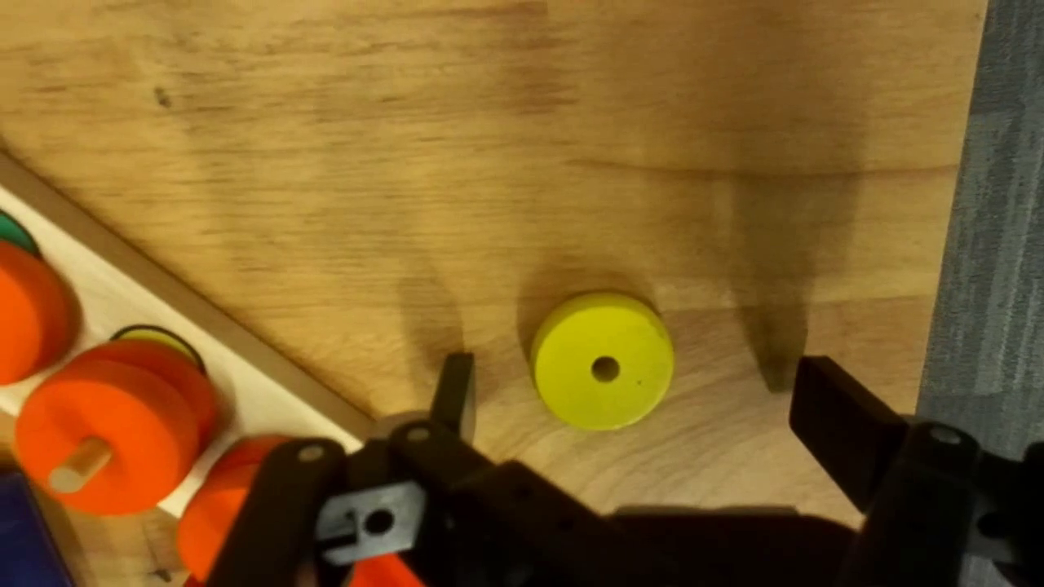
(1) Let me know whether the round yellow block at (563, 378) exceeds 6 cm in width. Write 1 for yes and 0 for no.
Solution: 0
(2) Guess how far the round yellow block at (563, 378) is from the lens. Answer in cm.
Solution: approx. 15.3 cm
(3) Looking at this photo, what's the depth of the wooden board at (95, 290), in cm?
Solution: approx. 14.4 cm
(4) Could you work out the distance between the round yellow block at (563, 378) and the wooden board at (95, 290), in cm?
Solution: approx. 11.6 cm
